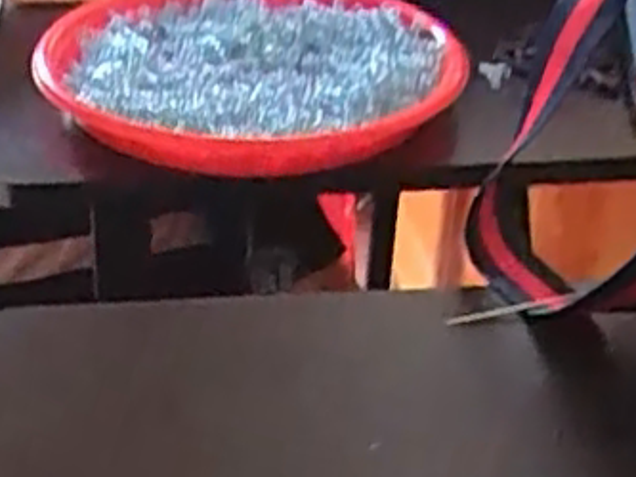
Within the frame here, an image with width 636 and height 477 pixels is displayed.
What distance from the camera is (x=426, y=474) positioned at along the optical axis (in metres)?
0.433

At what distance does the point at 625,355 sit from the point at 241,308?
0.513 ft

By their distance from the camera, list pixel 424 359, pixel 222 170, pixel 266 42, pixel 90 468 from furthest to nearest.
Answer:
1. pixel 266 42
2. pixel 222 170
3. pixel 424 359
4. pixel 90 468

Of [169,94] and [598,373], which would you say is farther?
[169,94]

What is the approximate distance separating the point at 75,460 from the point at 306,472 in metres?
0.086

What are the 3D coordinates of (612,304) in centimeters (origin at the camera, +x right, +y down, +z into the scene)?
(11.6, 2.6, 48.3)

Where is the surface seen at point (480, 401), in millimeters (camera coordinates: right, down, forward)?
(62, 63, 460)

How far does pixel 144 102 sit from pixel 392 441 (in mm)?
277

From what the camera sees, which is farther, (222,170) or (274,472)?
(222,170)

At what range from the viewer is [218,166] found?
59.5 cm

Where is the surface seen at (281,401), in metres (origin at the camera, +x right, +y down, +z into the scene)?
(-0.014, 0.063, 0.454)

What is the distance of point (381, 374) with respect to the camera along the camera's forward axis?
460mm

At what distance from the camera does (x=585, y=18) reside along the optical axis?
51.0 cm

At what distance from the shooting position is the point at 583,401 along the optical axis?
466mm

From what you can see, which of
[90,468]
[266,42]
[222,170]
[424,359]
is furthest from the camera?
[266,42]

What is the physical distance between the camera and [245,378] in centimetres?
46.3

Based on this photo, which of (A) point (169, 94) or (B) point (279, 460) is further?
(A) point (169, 94)

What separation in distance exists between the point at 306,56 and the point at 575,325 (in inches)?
10.57

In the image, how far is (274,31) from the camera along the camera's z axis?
71.3 cm

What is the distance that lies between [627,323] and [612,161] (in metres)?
0.172

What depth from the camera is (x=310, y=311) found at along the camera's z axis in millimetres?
500

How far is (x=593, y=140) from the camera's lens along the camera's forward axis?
649mm

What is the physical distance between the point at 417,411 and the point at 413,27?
0.343m
